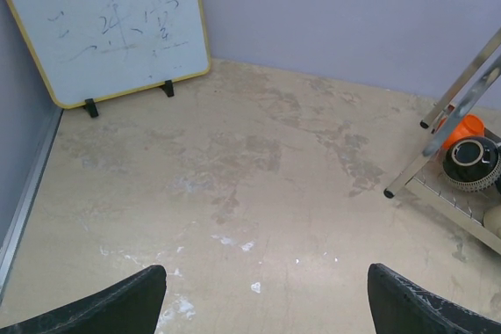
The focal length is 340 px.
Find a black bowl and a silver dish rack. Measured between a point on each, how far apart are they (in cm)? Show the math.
Black bowl: at (472, 163), depth ≈ 63.7 cm
Silver dish rack: at (425, 188), depth ≈ 63.5 cm
Gap across the image ≈ 10.2 cm
Depth gap = 63.7 - 63.5 = 0.2 cm
Distance = √(gap across the image² + depth gap²) = √(10.2² + 0.2²) = 10.2 cm
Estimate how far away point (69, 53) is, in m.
0.54
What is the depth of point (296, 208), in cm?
62.7
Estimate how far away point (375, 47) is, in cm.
77.5
